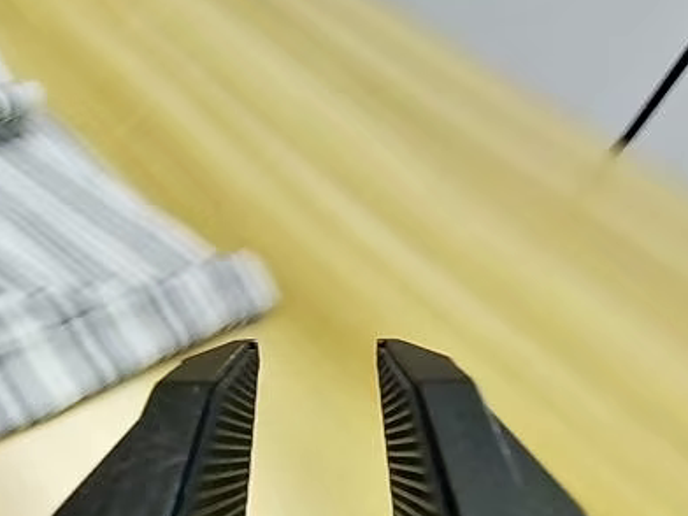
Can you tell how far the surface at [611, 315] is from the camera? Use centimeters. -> 36.8 centimeters
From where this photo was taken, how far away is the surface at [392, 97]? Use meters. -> 0.558 meters
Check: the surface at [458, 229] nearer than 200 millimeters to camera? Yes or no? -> no
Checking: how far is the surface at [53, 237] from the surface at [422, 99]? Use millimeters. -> 429 millimeters
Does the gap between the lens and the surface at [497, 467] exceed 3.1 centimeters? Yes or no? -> yes
